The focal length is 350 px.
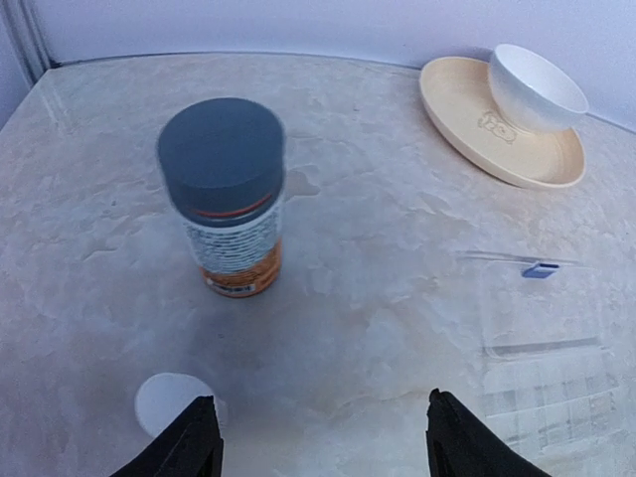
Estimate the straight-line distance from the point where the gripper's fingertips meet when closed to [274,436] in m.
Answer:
0.10

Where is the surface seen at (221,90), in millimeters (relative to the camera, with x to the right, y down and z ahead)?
(-95, -143, 311)

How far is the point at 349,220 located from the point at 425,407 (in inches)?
5.34

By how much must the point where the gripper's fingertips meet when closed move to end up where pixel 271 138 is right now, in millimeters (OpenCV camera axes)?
(-19, -89, 37)

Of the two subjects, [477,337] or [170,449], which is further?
[477,337]

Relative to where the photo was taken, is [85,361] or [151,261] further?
[151,261]

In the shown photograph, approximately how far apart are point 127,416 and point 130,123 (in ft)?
0.80

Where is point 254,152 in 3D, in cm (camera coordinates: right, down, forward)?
(-2.4, -3.2, 12.6)

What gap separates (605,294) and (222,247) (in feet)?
1.04

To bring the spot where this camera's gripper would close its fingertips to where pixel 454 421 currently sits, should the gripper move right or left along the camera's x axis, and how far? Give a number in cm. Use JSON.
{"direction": "right", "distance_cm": 3.2}

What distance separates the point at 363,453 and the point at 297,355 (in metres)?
0.07

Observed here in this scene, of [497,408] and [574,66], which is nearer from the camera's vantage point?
[497,408]

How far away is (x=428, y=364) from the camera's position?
0.20 meters

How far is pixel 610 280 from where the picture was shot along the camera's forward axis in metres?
0.25

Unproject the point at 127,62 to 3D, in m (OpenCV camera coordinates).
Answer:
(-0.223, -0.206, 0.331)

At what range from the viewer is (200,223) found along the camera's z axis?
135 millimetres

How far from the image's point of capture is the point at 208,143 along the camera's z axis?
0.412 ft

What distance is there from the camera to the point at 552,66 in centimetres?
31.4

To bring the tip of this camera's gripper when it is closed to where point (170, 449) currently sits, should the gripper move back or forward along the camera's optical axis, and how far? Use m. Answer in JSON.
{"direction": "back", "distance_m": 0.031}

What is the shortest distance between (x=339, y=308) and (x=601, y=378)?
0.22 meters

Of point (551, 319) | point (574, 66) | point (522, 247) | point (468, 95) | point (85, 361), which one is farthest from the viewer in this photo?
point (574, 66)

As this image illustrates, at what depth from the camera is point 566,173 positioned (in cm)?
29.4

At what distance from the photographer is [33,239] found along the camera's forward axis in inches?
8.20

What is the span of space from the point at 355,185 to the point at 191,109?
0.15 m

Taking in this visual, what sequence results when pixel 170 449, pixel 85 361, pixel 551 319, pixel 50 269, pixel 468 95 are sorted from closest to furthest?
pixel 170 449
pixel 85 361
pixel 50 269
pixel 551 319
pixel 468 95

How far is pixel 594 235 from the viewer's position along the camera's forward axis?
0.27 metres

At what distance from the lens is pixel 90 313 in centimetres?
18.9
